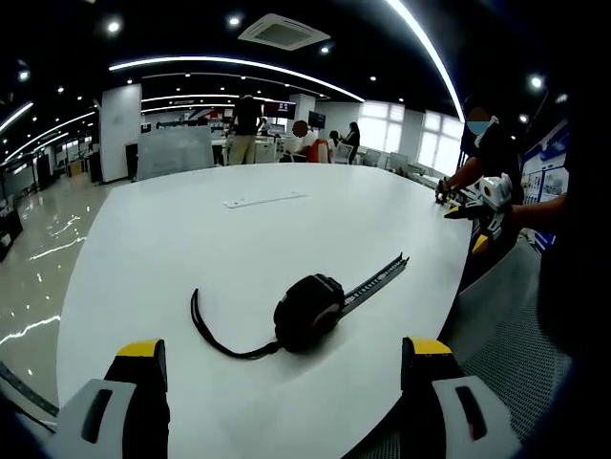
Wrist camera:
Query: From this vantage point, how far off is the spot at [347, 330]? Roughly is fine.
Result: 25 centimetres
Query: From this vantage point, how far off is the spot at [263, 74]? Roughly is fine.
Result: 425 centimetres
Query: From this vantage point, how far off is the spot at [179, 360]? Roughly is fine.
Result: 18 centimetres
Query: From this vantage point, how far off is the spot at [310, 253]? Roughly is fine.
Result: 40 centimetres
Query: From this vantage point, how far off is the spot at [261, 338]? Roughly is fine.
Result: 23 centimetres
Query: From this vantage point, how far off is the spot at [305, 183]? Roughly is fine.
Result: 87 centimetres
